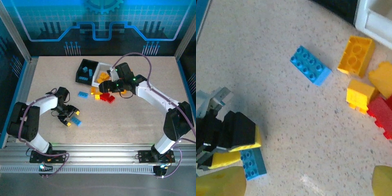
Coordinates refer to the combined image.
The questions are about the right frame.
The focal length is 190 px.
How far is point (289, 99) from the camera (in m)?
0.324
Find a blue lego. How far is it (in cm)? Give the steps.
Position in the image: (310, 65)
Edges: (303, 73), (316, 57)
Size in the image = sqrt((316 - 303)^2 + (73 - 57)^2) = 21 px
Physical size ≈ 3.1 cm
Distance from the camera = focal length * physical size / size in the image = 190 * 3.1 / 21 = 28.0 cm
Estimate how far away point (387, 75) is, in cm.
22.8
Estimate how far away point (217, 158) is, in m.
0.324
